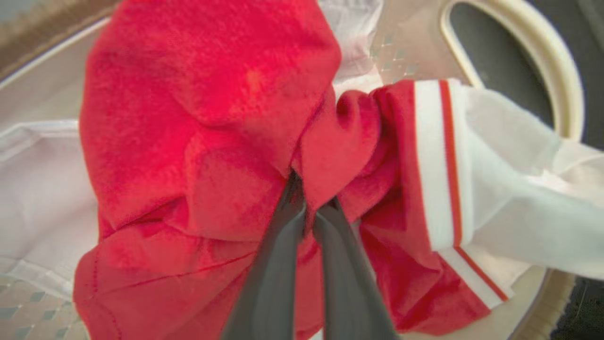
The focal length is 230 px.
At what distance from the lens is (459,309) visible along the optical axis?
0.128 metres

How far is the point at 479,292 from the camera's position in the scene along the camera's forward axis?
129mm

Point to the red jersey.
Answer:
[188, 118]

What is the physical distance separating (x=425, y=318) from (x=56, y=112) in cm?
33.9

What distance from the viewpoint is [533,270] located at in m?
0.121

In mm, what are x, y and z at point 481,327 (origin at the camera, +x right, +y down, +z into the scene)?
(100, 92, 123)

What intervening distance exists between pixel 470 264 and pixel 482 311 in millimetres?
26

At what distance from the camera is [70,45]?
0.206 metres

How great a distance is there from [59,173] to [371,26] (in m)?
0.187

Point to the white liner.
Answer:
(38, 189)

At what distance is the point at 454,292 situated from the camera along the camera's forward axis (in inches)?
5.14

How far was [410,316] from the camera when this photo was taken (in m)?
0.133

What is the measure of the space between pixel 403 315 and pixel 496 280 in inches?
2.26

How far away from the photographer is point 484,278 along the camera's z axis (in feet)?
0.427

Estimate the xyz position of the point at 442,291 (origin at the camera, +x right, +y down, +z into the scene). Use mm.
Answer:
(82, 75, 132)

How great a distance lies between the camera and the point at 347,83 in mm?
183
